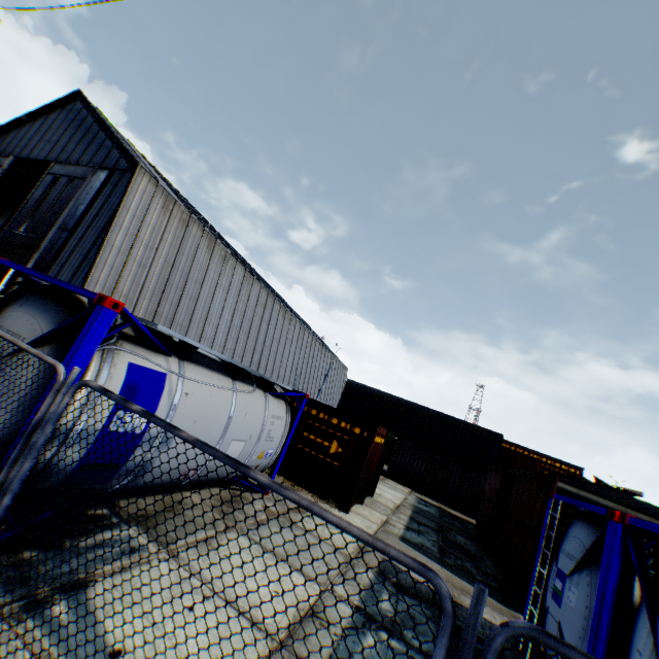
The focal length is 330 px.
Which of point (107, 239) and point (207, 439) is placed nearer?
point (207, 439)

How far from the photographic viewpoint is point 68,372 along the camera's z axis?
3.80 m

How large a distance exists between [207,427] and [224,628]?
3.11 m

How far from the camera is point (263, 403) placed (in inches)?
323

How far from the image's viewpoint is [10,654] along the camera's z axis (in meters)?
2.70

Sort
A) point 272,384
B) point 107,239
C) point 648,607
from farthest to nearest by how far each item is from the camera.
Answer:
1. point 107,239
2. point 272,384
3. point 648,607

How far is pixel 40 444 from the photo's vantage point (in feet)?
9.93

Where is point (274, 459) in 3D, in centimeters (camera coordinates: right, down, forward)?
(-156, 370, 936)

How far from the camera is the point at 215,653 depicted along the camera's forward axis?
11.5 feet

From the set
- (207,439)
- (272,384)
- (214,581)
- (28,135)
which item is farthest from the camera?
(28,135)

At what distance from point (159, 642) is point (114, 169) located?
23.3 meters

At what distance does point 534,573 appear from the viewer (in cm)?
667

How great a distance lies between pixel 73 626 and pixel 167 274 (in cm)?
2042

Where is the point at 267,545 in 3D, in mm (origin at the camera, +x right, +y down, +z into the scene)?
(-1207, 4181, 6387)

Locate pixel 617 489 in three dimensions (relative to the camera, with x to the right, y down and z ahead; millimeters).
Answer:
(7950, 4423, 9102)

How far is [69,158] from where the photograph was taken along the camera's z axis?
2203cm

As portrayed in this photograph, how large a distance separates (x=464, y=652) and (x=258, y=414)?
6742 millimetres

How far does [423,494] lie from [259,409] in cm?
2018

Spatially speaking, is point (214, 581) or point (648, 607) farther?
point (214, 581)

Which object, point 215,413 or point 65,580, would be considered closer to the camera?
point 65,580

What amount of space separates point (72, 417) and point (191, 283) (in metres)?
20.4

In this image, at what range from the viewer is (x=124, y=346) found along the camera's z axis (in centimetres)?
463

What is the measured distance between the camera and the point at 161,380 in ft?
17.0
